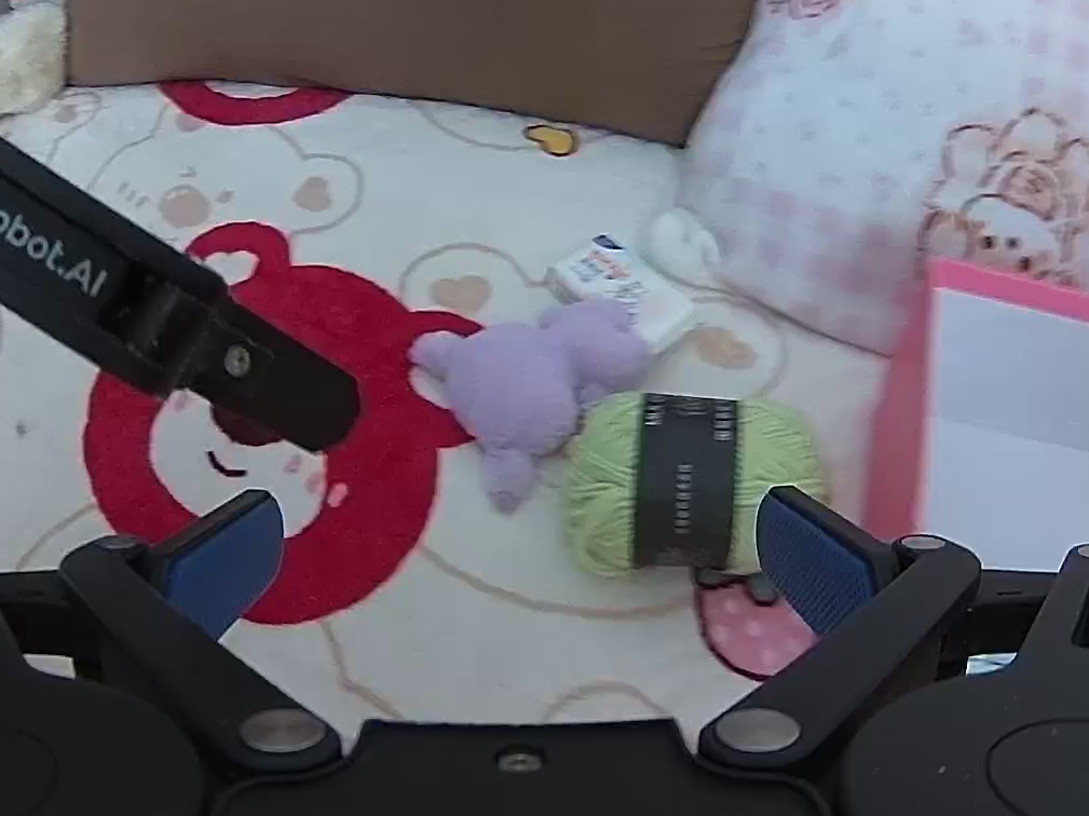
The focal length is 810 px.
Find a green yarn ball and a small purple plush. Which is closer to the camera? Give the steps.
Green yarn ball: at (775, 449), depth ≈ 31.3 cm
Small purple plush: at (517, 381), depth ≈ 39.0 cm
Depths: 31.3 < 39.0
Answer: green yarn ball
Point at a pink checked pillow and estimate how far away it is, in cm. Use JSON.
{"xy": [1057, 36], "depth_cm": 34.6}
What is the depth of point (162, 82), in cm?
64.3
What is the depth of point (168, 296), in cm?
11.8
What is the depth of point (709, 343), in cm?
43.4
